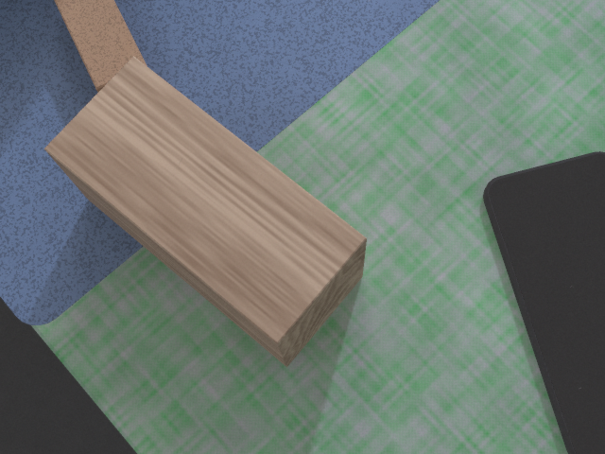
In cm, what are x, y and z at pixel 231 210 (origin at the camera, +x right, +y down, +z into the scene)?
(-3.1, -0.7, 38.6)

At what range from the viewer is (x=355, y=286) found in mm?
449

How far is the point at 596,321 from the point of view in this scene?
1.414 feet

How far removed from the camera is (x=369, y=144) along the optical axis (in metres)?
0.471

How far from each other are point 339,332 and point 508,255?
9.3 cm

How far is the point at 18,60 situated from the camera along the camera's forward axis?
494mm

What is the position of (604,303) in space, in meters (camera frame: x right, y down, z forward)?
(0.149, 0.038, 0.433)

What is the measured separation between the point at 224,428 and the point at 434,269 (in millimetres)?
133

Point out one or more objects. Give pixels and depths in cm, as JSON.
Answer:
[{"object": "block", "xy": [211, 209], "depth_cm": 38.6}]

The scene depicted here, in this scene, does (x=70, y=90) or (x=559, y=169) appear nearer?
(x=559, y=169)

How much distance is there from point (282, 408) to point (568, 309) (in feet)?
0.491

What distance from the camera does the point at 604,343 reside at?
42.8 cm

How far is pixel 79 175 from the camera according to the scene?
0.393 m

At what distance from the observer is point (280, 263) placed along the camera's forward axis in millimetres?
378

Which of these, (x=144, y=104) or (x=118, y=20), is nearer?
(x=144, y=104)

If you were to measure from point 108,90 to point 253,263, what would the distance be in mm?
108

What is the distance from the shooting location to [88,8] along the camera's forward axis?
1.541 ft

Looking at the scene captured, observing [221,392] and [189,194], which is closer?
[189,194]
